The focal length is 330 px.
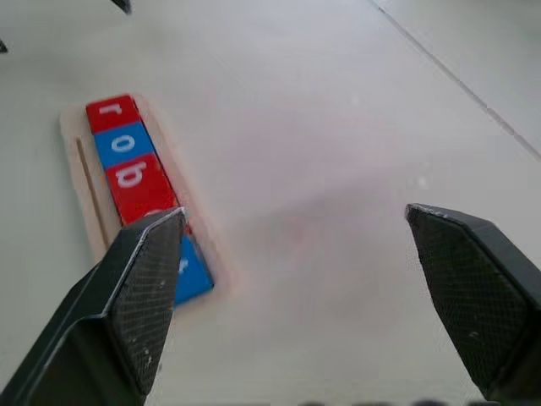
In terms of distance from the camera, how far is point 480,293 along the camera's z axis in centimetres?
6.8

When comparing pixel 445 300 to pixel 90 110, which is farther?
pixel 90 110

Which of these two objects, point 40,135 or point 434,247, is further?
point 40,135

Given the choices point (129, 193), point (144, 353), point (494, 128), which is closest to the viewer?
point (144, 353)

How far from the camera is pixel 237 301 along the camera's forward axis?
0.174 metres

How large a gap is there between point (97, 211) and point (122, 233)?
14.0cm

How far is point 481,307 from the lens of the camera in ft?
0.222

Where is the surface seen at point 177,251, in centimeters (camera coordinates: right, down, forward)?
(-2.6, 1.4, 9.6)

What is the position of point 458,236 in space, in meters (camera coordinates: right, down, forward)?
(0.043, 0.008, 0.075)

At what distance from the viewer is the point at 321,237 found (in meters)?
0.198

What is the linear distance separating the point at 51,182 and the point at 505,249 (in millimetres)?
238

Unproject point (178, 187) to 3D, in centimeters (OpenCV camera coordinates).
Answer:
(-5.5, -1.0, 21.0)

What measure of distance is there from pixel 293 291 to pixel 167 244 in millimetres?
106

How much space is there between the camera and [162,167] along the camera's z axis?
0.216 m

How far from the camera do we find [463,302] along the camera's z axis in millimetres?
74

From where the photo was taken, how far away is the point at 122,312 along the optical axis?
0.198 ft

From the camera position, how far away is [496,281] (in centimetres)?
6.3

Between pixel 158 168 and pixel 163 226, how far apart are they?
0.136 meters

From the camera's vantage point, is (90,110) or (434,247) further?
(90,110)

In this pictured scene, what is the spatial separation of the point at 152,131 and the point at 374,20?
0.873 feet

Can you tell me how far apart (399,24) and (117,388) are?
39.8 cm

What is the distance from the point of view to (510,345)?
60 millimetres

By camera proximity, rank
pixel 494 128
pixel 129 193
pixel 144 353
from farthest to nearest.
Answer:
pixel 494 128 → pixel 129 193 → pixel 144 353
